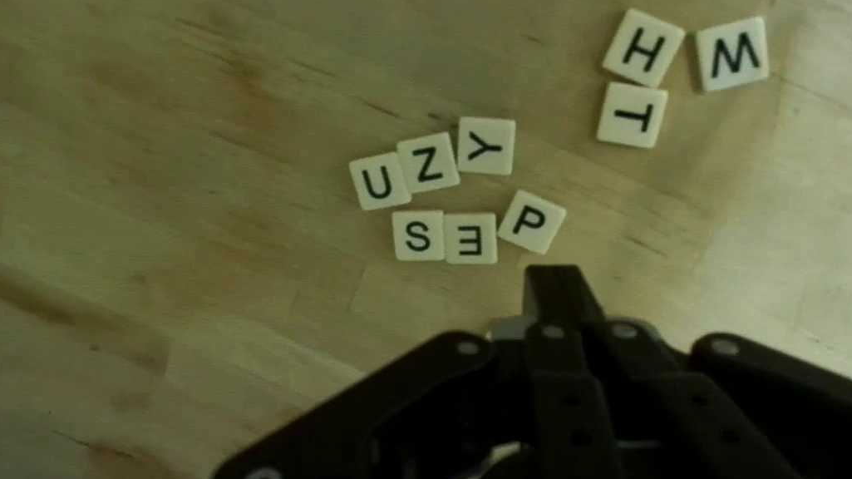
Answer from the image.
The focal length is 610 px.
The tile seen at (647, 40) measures 2cm across.
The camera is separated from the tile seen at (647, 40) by 19cm.
